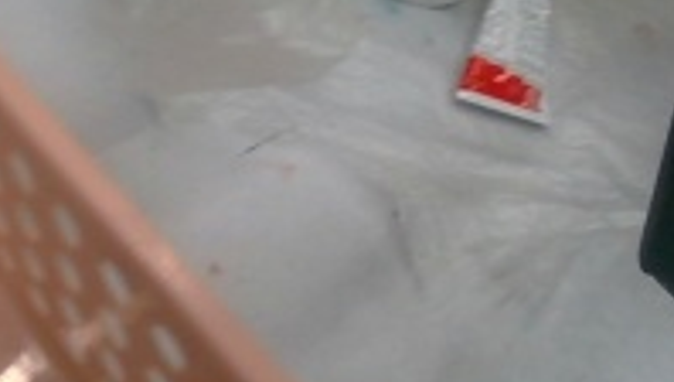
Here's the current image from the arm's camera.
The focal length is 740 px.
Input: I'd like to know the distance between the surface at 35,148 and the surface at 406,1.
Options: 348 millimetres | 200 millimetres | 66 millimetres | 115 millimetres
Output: 200 millimetres
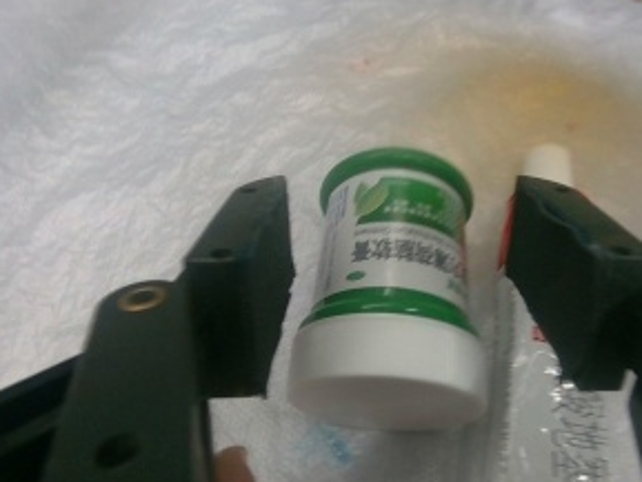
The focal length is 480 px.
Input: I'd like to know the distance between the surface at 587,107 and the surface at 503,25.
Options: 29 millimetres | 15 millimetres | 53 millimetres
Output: 53 millimetres
